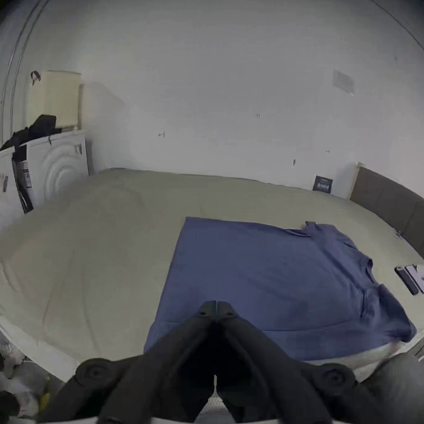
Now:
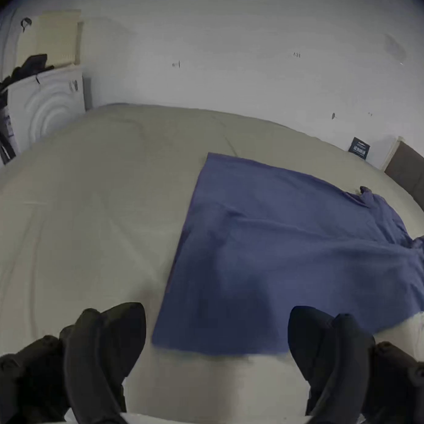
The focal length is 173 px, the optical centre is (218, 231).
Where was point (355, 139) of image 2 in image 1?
[318, 177]
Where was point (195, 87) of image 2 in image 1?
[178, 154]
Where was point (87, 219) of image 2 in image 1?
[116, 259]
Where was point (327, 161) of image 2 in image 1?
[282, 207]
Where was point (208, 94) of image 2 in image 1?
[189, 159]
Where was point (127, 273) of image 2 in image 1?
[143, 284]
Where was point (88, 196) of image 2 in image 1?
[114, 246]
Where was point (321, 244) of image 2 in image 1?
[254, 266]
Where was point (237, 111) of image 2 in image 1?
[214, 172]
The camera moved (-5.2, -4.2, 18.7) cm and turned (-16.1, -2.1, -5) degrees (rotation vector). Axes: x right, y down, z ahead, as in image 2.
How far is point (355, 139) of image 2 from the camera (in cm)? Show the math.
In image 1: (318, 177)
Lens distortion: too large to triangulate
Estimated depth ≈ 84.0 cm
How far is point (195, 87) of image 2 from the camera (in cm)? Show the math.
In image 1: (178, 154)
Lens distortion: too large to triangulate
Estimated depth ≈ 76.3 cm
